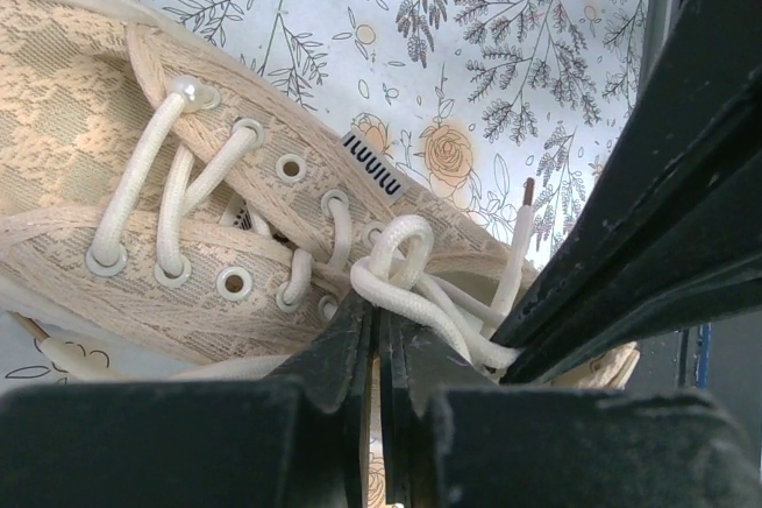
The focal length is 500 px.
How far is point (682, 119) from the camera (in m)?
0.08
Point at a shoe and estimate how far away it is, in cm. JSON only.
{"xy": [61, 213], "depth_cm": 11.9}
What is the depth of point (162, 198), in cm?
12.5
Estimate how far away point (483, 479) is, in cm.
3.0
